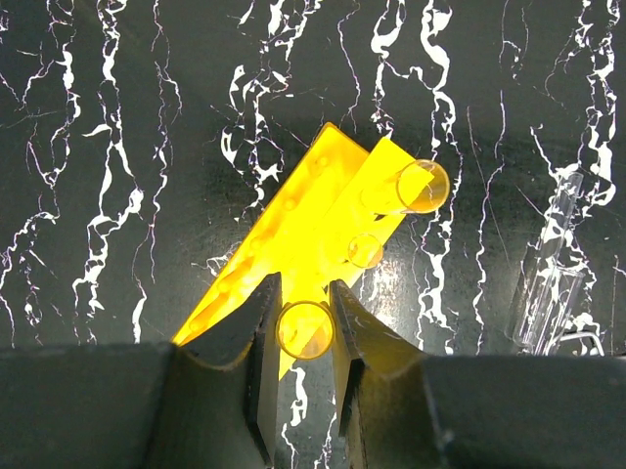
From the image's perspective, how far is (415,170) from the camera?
0.199 meters

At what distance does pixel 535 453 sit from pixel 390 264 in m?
0.294

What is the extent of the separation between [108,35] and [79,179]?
0.118m

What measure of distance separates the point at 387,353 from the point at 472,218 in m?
0.270

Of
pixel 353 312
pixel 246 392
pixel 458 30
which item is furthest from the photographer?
pixel 458 30

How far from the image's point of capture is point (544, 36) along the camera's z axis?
30.5 centimetres

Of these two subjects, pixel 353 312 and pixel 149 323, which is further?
pixel 149 323

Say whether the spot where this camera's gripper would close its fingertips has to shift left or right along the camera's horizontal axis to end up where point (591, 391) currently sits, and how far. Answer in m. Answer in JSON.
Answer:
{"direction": "right", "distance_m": 0.026}

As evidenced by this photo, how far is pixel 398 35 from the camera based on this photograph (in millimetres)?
305

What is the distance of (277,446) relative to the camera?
1.089ft

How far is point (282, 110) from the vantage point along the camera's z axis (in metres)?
0.309

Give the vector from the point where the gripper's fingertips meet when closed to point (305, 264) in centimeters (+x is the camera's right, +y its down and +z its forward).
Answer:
(-0.3, -0.4, 7.0)

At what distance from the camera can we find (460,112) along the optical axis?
1.017ft

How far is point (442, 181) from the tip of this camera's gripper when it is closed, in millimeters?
97

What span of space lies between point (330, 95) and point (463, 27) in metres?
0.120

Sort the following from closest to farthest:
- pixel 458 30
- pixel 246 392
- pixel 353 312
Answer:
pixel 246 392 → pixel 353 312 → pixel 458 30

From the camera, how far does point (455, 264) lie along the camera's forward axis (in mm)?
320

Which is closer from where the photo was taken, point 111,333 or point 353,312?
point 353,312

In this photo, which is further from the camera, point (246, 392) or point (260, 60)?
point (260, 60)

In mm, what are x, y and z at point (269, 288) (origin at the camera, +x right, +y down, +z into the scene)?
(-15, 17, 127)

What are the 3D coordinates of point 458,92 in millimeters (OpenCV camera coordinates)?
(117, -119, 309)

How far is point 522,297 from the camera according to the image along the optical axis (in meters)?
0.322

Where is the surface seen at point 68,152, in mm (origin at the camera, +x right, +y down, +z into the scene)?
(-202, -70, 311)

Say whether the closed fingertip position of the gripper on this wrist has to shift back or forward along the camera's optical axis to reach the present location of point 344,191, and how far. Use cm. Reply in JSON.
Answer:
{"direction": "forward", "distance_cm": 6.5}

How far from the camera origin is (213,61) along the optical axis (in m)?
0.306

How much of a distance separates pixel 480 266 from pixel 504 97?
0.460ft

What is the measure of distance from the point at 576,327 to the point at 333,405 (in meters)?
0.220
